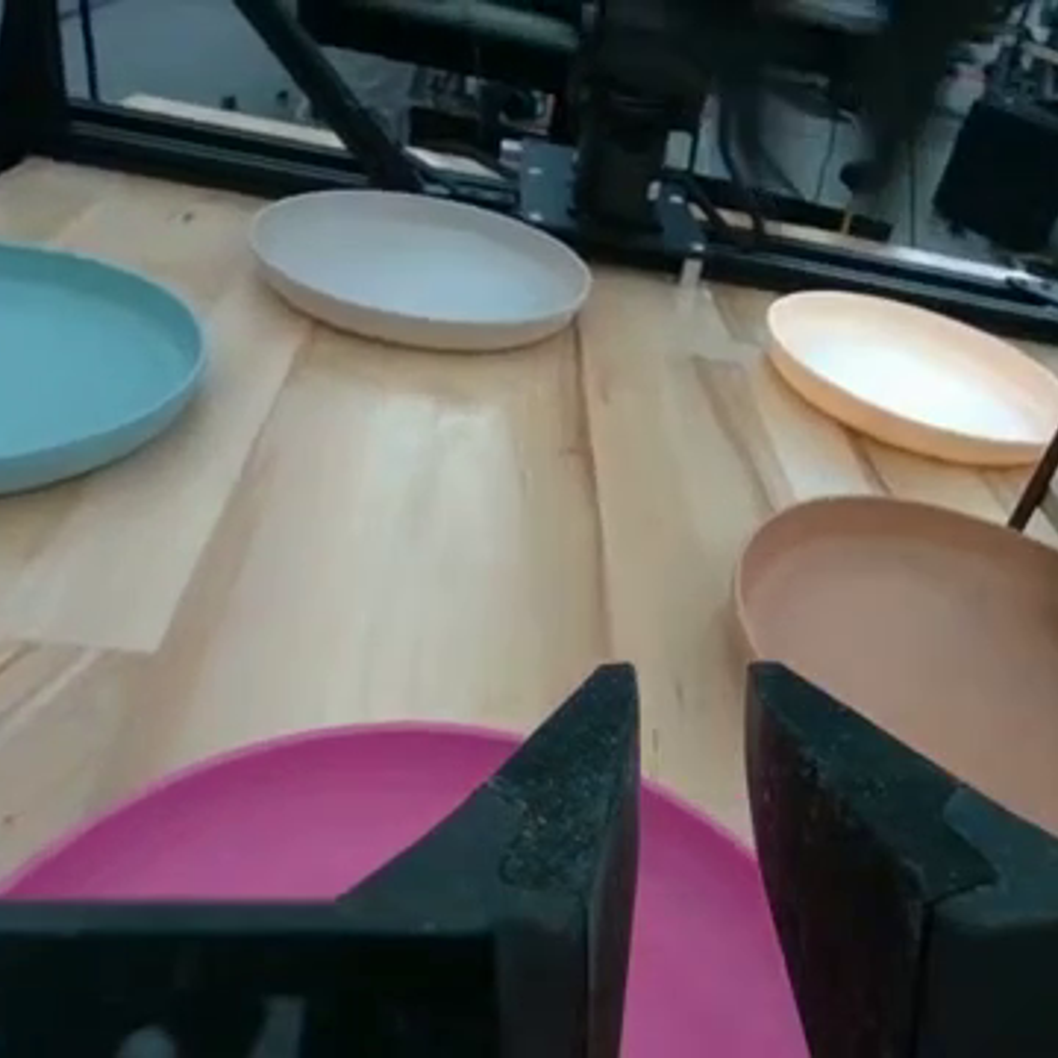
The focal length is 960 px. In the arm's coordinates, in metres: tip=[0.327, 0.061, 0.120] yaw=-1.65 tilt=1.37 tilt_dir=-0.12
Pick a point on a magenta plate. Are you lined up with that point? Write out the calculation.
Magenta plate: at (357, 839)
Going straight down, the gripper lands: below the picture
Error right in the picture: about -0.048 m
Error up in the picture: about 0.079 m
Picture right, in the arm's axes = (cos(yaw), sin(yaw)) = (cos(-1.65), sin(-1.65)) = (-0.079, -0.997)
Picture up, in the arm's axes = (-sin(yaw), cos(yaw)) = (0.997, -0.079)
Move = error right * picture right + error up * picture up = -0.048 * (-0.079, -0.997) + 0.079 * (0.997, -0.079) = (0.083, 0.042) m
Goal = tip + move = (0.327, 0.061) + (0.083, 0.042) = (0.410, 0.103) m
Distance to move = sqrt(0.083^2 + 0.042^2) = 0.093 m
Lined up (within 0.02 m)? 0.093 >= 0.02, so no
